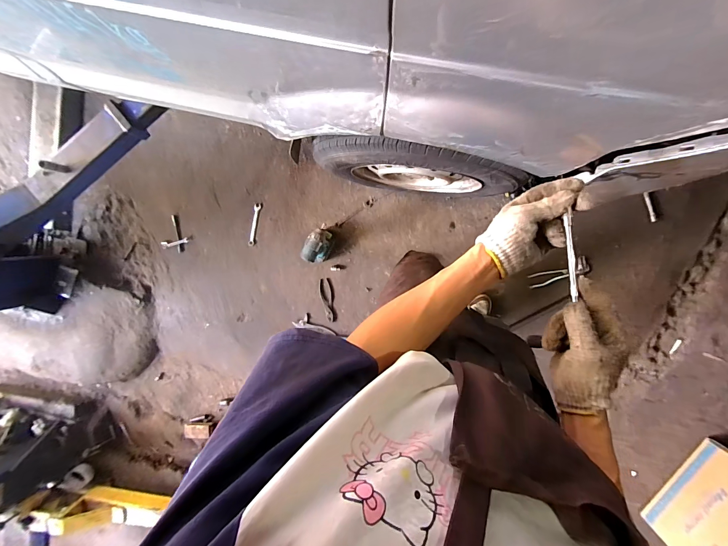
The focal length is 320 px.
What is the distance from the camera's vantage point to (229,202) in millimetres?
1558

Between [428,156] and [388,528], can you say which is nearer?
[388,528]

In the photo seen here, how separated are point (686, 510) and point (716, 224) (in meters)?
1.25

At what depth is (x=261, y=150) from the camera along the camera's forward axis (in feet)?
4.79

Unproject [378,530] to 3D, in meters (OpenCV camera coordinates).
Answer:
(0.008, 0.145, 0.181)

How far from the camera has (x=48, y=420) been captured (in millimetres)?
1679

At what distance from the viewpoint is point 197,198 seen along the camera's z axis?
159.8cm

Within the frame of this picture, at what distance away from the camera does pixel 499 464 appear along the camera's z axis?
9.90 inches

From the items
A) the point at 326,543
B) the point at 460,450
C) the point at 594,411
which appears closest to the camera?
the point at 326,543

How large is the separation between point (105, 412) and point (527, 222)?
2334 millimetres

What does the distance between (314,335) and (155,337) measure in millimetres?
1787

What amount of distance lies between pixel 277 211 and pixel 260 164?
229mm

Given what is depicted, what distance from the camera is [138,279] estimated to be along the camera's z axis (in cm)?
168.0

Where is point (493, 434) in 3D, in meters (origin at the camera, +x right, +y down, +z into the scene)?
(0.113, 0.141, 0.279)

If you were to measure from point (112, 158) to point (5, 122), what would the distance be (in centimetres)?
126.3

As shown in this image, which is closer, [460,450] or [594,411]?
[460,450]

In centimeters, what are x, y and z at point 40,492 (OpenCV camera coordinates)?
(-152.6, 103.4, 151.3)

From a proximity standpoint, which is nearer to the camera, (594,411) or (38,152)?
(594,411)

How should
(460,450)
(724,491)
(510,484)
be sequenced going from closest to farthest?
1. (510,484)
2. (460,450)
3. (724,491)

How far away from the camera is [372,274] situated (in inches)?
58.90

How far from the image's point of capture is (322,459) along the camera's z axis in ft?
0.69

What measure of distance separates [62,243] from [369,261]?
166.6 centimetres

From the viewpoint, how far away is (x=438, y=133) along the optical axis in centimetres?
49.1
